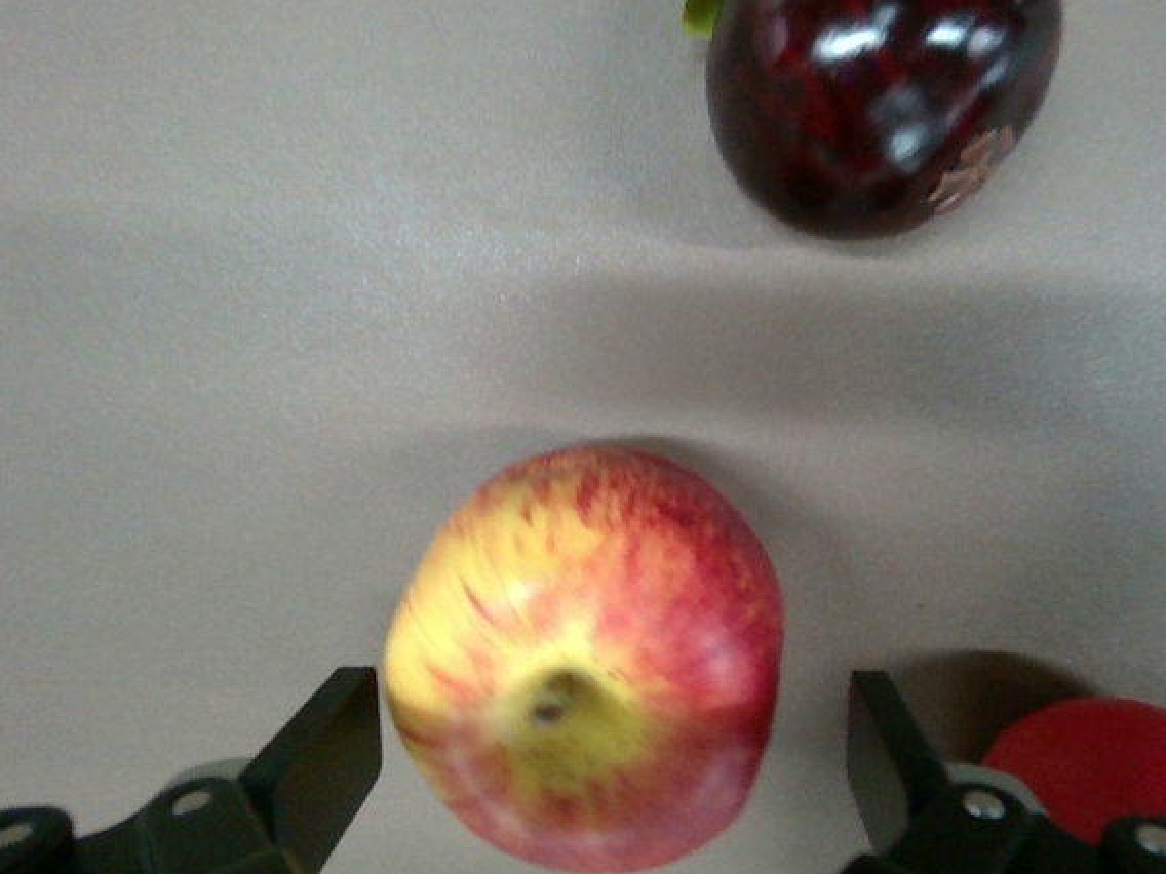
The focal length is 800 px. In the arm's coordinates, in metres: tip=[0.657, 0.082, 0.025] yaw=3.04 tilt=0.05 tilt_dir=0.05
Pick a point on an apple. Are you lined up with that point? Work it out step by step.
Apple: pixel (586, 641)
Spot straight below the gripper: (613, 713)
Offset right in the picture: about 0.001 m
Offset up in the picture: about 0.029 m
Picture right, in the arm's axes = (cos(yaw), sin(yaw)) = (cos(3.04), sin(3.04)) = (-0.995, 0.101)
Picture up, in the arm's axes = (-sin(yaw), cos(yaw)) = (-0.101, -0.995)
Move = offset right * picture right + offset up * picture up = 0.001 * (-0.995, 0.101) + 0.029 * (-0.101, -0.995) = (-0.004, -0.029) m
Target = tip + move = (0.657, 0.082) + (-0.004, -0.029) = (0.653, 0.053) m
Distance to move = sqrt((-0.004)^2 + (-0.029)^2) = 0.029 m
Lined up (within 0.02 m)? 0.029 >= 0.02, so no
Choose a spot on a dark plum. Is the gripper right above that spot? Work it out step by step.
Dark plum: pixel (883, 54)
Spot straight below the gripper: (613, 713)
Offset right in the picture: about 0.050 m
Offset up in the picture: about 0.121 m
Picture right, in the arm's axes = (cos(yaw), sin(yaw)) = (cos(3.04), sin(3.04)) = (-0.995, 0.101)
Picture up, in the arm's axes = (-sin(yaw), cos(yaw)) = (-0.101, -0.995)
Move = offset right * picture right + offset up * picture up = 0.050 * (-0.995, 0.101) + 0.121 * (-0.101, -0.995) = (-0.062, -0.115) m
Target = tip + move = (0.657, 0.082) + (-0.062, -0.115) = (0.595, -0.033) m
Distance to move = sqrt((-0.062)^2 + (-0.115)^2) = 0.131 m
Lined up (within 0.02 m)? 0.131 >= 0.02, so no
